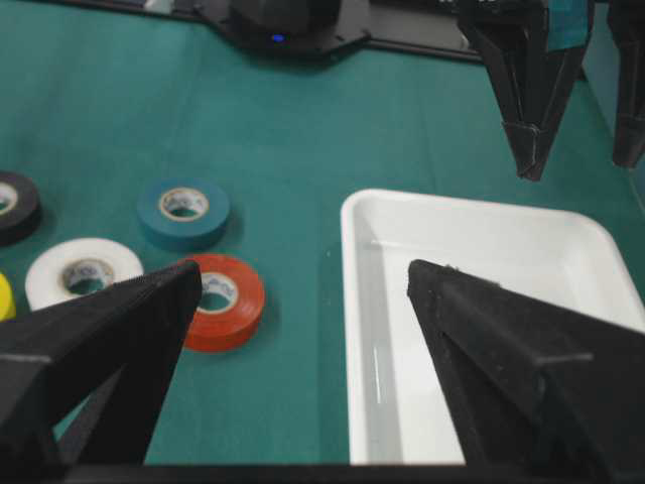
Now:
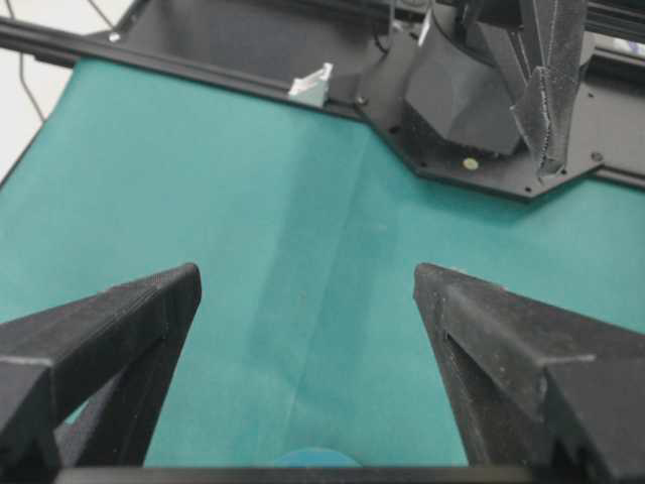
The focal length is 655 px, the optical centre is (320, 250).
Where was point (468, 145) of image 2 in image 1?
[276, 28]
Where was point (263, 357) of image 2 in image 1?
[141, 142]
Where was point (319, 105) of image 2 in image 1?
[168, 12]
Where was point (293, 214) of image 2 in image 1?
[155, 72]
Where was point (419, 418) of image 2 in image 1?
[251, 167]
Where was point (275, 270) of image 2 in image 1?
[145, 101]
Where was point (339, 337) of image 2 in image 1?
[193, 131]
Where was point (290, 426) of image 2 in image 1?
[163, 173]
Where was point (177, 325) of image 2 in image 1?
on the gripper
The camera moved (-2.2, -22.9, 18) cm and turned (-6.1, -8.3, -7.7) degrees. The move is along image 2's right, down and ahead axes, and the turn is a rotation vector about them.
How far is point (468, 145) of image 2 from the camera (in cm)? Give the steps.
In image 1: (276, 28)
Lens distortion: small
Without the rotation = (276, 28) rotated by (6.1, 8.3, 7.7) degrees = (408, -52)
Parallax in y = -52 - 145 = -197 px
Pixels from centre = -52 - 250 = -302 px
Depth = (focal length * move down - pixels from centre * move ahead) / parallax = (655 * (-22.9) - (-302) * 18) / (-197) = (-14999.5 - (-5436)) / (-197) = -9563.5 / (-197) = 48.5 cm
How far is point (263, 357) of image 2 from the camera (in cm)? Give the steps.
In image 1: (141, 142)
Lens distortion: small
Without the rotation = (141, 142) rotated by (6.1, 8.3, 7.7) degrees = (257, 56)
Parallax in y = 56 - 357 = -301 px
Pixels from centre = 56 - 250 = -194 px
Depth = (focal length * move down - pixels from centre * move ahead) / parallax = (655 * (-22.9) - (-194) * 18) / (-301) = (-14999.5 - (-3492)) / (-301) = -11507.5 / (-301) = 38.2 cm
